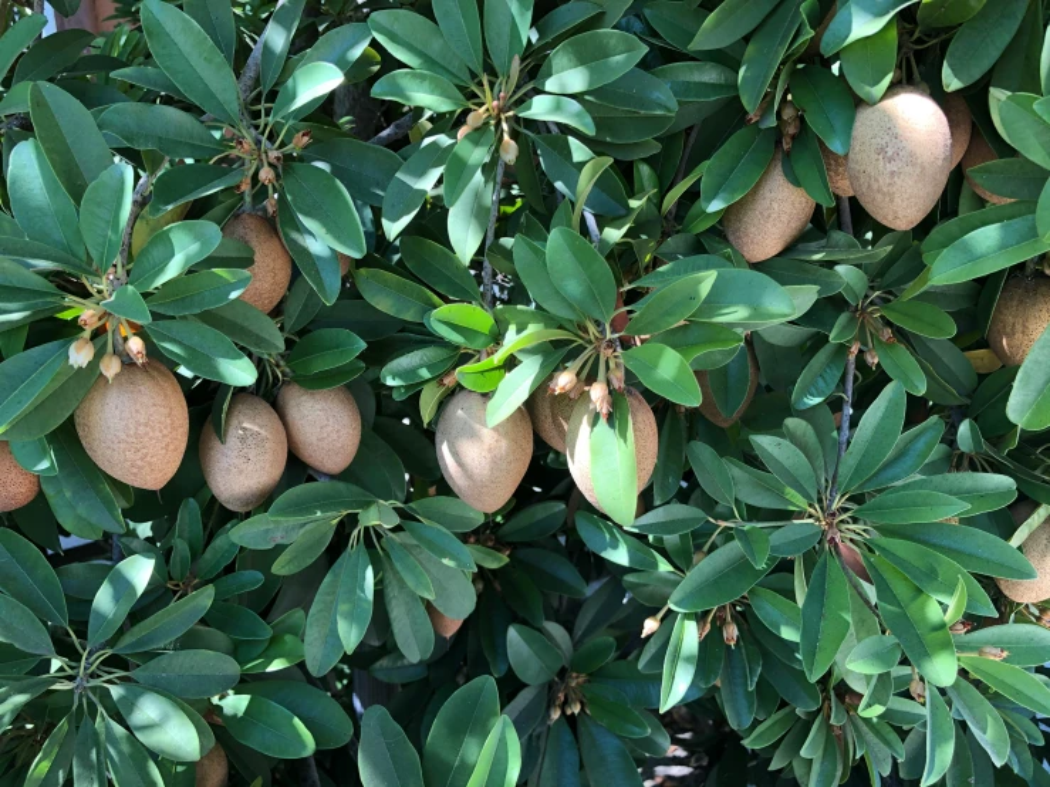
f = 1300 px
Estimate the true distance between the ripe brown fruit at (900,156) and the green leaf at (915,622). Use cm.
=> The ripe brown fruit at (900,156) and the green leaf at (915,622) are 27.6 cm apart.
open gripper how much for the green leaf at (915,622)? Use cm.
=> Edge to edge, the green leaf at (915,622) spans 3.0 cm.
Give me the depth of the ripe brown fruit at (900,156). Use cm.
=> In this image, the depth of the ripe brown fruit at (900,156) is roughly 76.9 cm.
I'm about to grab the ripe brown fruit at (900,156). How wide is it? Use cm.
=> The true width of the ripe brown fruit at (900,156) is 6.1 cm.
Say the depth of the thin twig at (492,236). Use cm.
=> The thin twig at (492,236) lies at roughly 82.1 cm from the camera.
